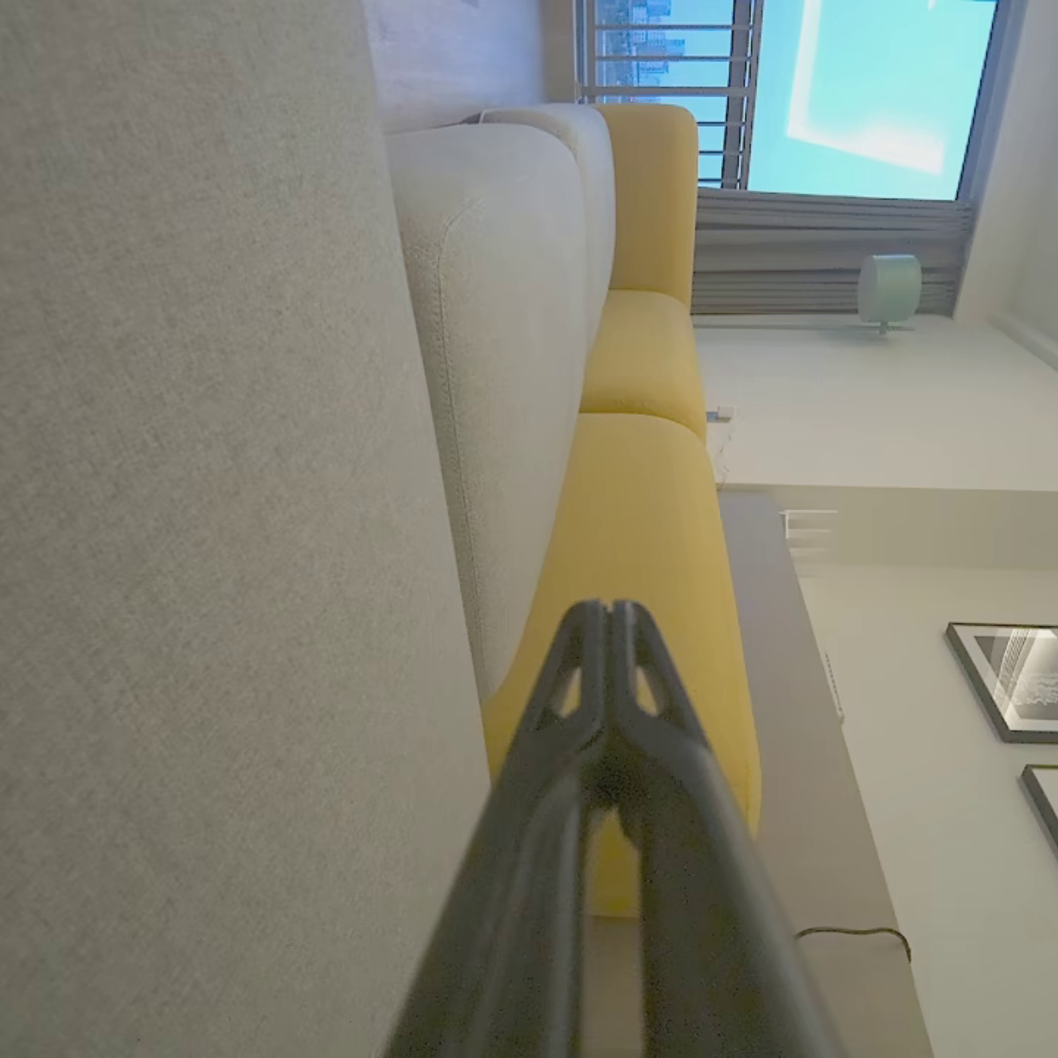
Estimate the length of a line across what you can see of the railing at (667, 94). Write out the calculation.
True size ~ 82.5 cm
Edges: (579, 94), (754, 94)
Size in the image = 754 - 579 = 175 px
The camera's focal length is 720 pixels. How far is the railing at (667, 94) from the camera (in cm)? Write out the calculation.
Distance = focal length * true size / size in the image = 720 * 82.5 / 175 = 339.4 cm
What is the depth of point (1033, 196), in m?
3.297
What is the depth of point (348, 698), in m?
0.296
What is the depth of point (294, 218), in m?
0.251
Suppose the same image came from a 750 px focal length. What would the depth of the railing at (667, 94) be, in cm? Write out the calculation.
Distance = focal length * true size / size in the image = 750 * 82.5 / 175 = 353.6 cm
